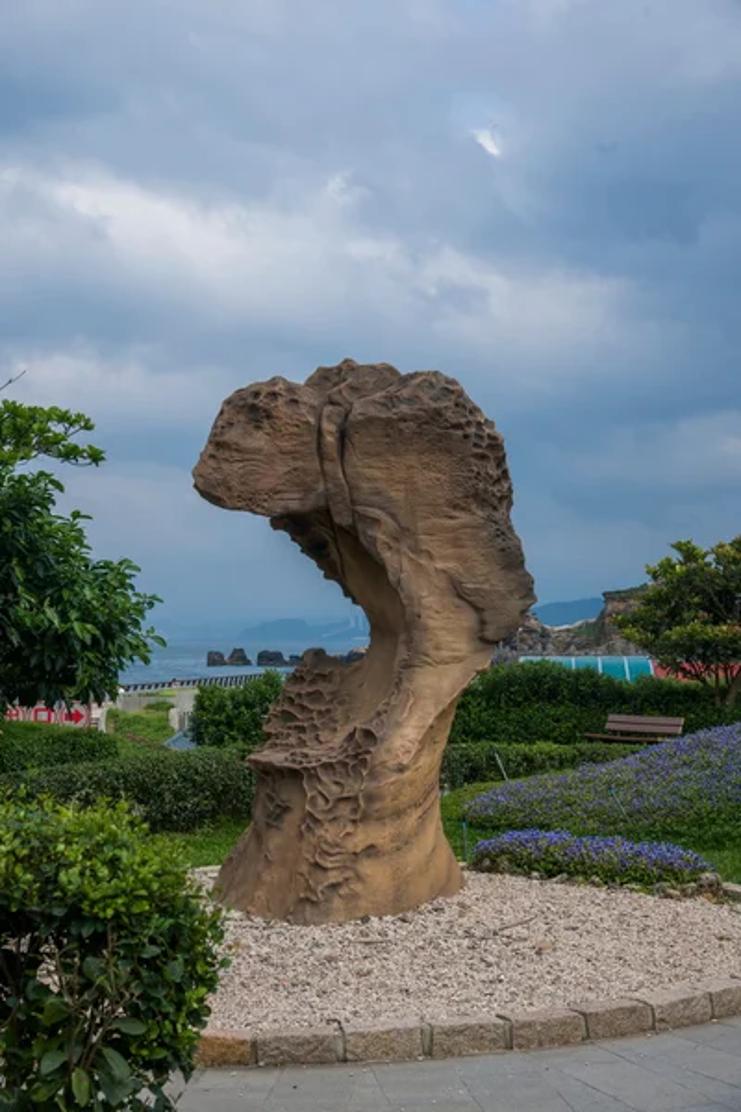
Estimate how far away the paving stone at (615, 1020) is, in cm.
553.9
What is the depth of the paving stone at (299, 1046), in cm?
513.3
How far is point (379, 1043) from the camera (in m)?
5.191
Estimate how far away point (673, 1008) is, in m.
5.699
